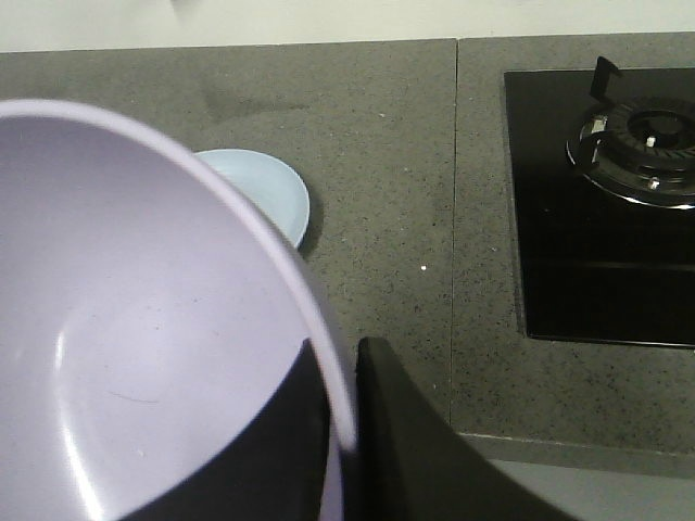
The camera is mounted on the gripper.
| proximity winner pixel 262,385 vs pixel 45,64 | pixel 262,385 |
| pixel 159,105 observed depth | 30 inches |
| nearer the camera, pixel 106,393 or pixel 128,148 | pixel 128,148 |
| estimated depth of pixel 17,444 | 6 inches |
| pixel 288,65 distance from lens | 31 inches |
| d(pixel 262,385, pixel 45,64) | 37 inches |
